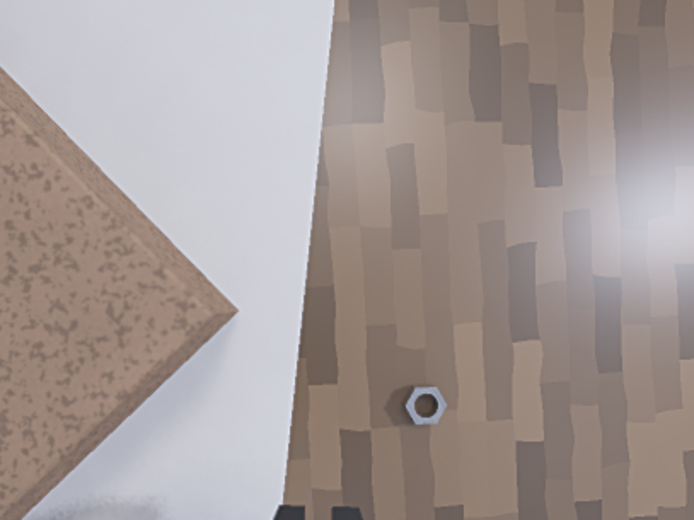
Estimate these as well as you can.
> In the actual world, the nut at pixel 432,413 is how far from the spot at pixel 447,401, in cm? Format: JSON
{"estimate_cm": 0.9}
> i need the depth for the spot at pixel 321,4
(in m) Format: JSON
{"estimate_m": 0.188}
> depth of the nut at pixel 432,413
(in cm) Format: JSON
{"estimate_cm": 17.9}
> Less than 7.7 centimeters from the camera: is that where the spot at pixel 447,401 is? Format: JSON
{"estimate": false}
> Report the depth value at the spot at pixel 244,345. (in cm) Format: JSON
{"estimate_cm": 17.5}
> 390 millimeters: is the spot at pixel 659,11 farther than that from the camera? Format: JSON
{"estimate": false}
